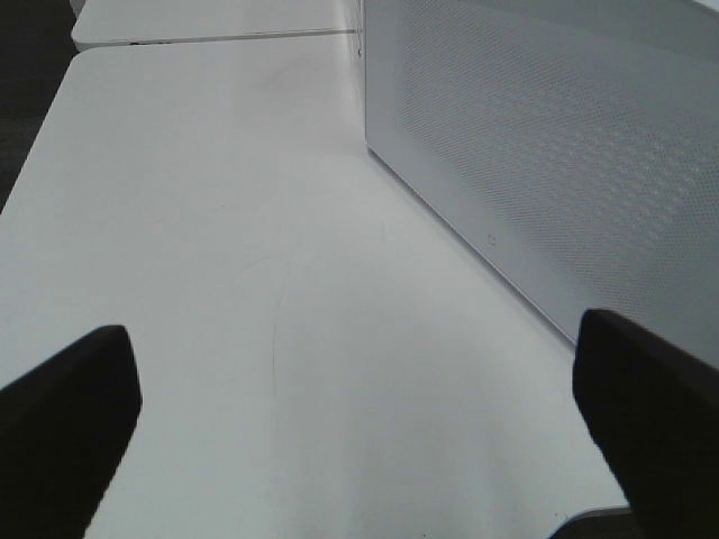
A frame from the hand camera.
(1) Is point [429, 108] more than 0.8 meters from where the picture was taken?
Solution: no
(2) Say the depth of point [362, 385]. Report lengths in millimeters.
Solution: 374 millimeters
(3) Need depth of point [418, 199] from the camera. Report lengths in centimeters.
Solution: 49.4 centimeters
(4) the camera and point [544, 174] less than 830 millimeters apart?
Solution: yes
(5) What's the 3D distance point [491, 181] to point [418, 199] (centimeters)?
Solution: 11.0 centimeters
